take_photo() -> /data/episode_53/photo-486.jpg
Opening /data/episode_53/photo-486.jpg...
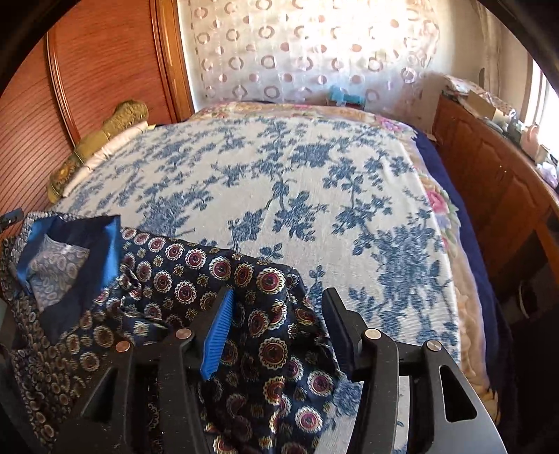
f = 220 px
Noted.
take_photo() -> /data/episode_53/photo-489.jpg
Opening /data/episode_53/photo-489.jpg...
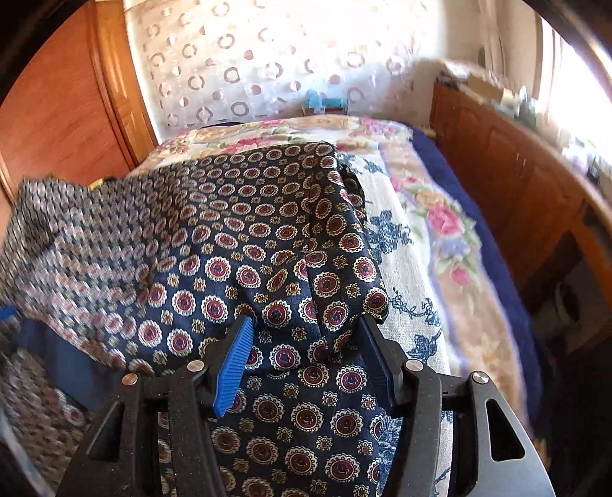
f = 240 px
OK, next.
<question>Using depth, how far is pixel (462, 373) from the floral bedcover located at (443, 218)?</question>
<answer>About 0.200 m, straight-line.</answer>
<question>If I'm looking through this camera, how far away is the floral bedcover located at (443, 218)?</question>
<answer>Estimated at 0.270 m.</answer>
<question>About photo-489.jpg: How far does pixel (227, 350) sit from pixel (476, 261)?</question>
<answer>That's roughly 0.266 m.</answer>
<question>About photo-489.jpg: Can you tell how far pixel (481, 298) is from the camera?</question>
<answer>About 0.191 m from the camera.</answer>
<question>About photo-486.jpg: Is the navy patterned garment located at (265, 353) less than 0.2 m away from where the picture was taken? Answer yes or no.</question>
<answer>yes</answer>
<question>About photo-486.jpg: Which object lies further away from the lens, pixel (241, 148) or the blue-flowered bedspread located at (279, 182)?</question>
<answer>Probably pixel (241, 148).</answer>
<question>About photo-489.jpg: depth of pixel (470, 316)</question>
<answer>That's 0.179 m.</answer>
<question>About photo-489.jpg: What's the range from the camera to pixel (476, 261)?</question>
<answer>Maybe 0.221 m.</answer>
